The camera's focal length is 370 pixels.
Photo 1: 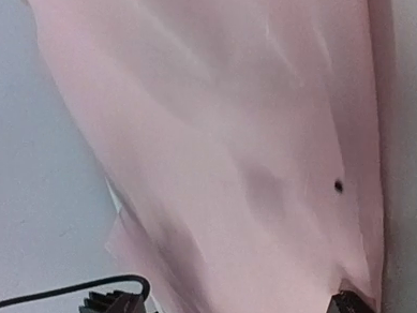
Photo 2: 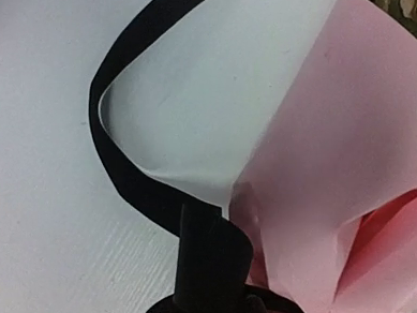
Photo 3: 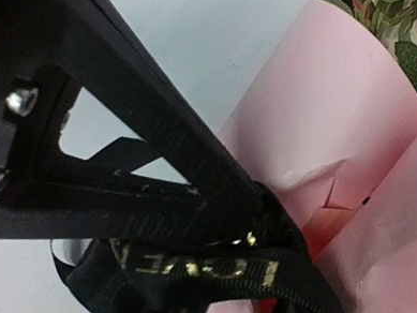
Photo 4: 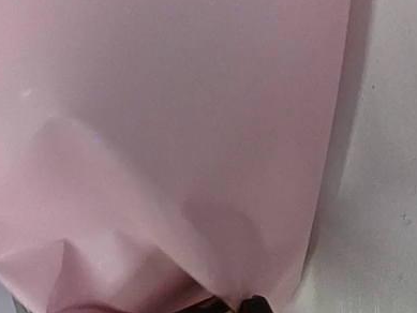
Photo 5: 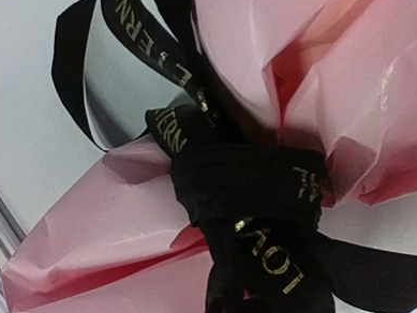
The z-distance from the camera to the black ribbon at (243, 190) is 10.5 centimetres.
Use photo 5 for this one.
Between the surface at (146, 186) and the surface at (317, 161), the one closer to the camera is the surface at (317, 161).
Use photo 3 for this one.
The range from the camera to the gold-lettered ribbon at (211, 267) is 8.5 centimetres.
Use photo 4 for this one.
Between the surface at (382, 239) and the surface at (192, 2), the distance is 8.6 centimetres.
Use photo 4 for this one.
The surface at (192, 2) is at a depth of 8.9 centimetres.
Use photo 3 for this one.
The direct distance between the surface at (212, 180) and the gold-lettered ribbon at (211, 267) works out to 2.1 centimetres.
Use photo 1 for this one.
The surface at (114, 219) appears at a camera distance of 69.2 centimetres.
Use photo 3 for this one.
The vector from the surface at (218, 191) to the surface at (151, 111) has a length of 2.6 centimetres.
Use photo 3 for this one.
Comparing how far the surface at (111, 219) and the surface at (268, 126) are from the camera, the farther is the surface at (268, 126).
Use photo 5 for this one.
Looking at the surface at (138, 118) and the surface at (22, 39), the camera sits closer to the surface at (138, 118).
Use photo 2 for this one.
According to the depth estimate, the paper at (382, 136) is 12.5 centimetres from the camera.
